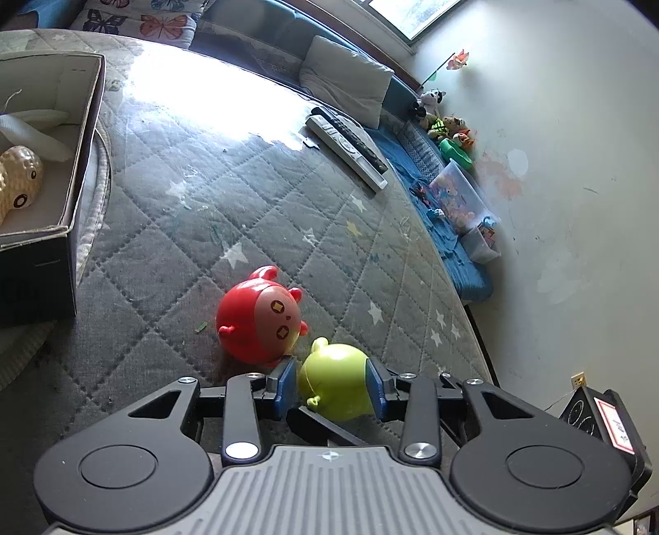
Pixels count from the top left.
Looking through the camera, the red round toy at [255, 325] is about 0.149 metres away.
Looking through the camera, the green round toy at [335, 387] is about 0.156 metres away.
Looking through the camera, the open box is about 0.098 metres away.
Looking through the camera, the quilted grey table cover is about 0.265 metres away.
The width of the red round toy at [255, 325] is 0.046 metres.
